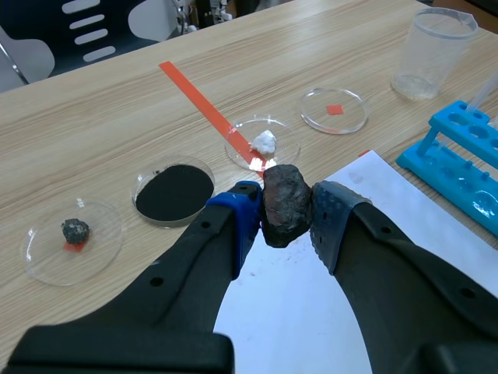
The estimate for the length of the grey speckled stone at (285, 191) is 4 centimetres.
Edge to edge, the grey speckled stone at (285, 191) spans 2 centimetres.
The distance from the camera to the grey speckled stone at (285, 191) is 13 centimetres.
